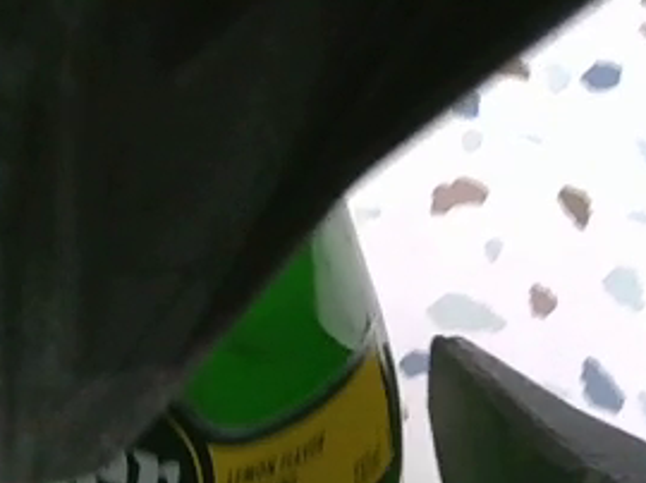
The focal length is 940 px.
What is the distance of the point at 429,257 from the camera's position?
0.285 metres

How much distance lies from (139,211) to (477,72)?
0.023m

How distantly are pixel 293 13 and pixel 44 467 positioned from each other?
3.5cm

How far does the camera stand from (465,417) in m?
0.132

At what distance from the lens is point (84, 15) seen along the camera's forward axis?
0.128ft

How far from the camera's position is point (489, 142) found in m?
0.313

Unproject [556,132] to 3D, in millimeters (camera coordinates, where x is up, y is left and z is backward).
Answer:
(36, -76, -317)

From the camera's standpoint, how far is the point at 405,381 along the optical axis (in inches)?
10.27

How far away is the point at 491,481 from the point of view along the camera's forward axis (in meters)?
0.121

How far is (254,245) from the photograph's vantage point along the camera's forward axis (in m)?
0.059

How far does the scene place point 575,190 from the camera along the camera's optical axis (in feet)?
0.992

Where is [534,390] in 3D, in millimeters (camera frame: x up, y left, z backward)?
(-19, -26, -122)

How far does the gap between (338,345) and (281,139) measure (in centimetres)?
4.9

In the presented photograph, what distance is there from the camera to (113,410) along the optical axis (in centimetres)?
6.2

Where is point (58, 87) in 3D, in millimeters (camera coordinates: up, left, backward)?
(7, 12, -40)

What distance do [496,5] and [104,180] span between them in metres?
0.026

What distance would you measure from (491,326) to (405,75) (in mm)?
222
